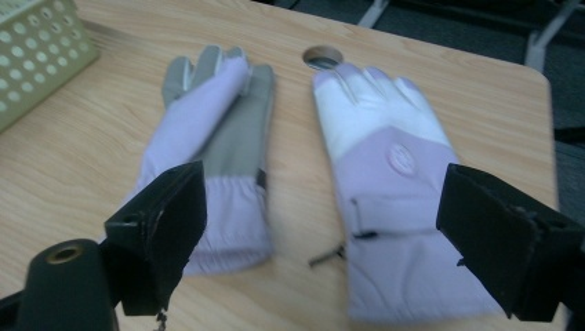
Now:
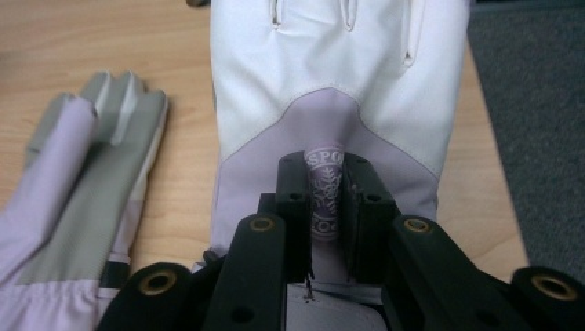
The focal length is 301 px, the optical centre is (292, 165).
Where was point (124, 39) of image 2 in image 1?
hidden
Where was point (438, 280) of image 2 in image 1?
on the gripper
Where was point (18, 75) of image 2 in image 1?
[132, 60]
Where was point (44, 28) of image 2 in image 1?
[168, 26]
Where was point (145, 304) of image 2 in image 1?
on the gripper
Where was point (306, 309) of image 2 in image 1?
out of view
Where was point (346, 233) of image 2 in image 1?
on the gripper
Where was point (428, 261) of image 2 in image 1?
on the gripper
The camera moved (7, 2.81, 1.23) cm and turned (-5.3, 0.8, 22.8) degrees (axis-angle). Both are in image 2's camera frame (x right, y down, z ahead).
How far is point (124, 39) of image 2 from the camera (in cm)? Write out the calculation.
In image 1: hidden, so can't triangulate
Depth ≈ 32.8 cm
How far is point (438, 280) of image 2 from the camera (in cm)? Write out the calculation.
In image 1: it moves with the camera, so can't triangulate
Depth ≈ 5.3 cm
